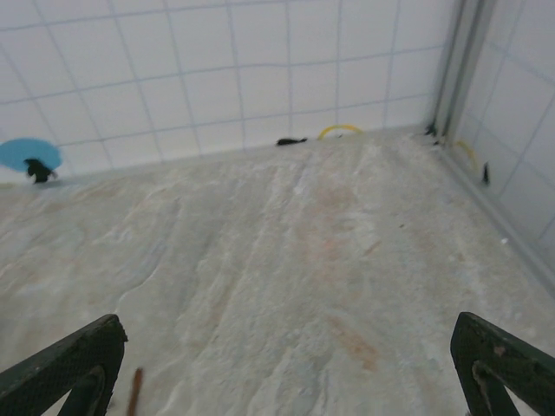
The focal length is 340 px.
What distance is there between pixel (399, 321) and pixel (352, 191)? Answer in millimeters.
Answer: ~179 millimeters.
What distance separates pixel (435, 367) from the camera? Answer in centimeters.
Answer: ~26.6 centimeters.
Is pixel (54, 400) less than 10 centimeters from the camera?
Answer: Yes.
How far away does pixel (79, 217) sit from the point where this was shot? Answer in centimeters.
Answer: ~43.2 centimeters.
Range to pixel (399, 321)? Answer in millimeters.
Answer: ~297 millimeters.
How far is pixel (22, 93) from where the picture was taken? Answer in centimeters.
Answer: ~43.9 centimeters.
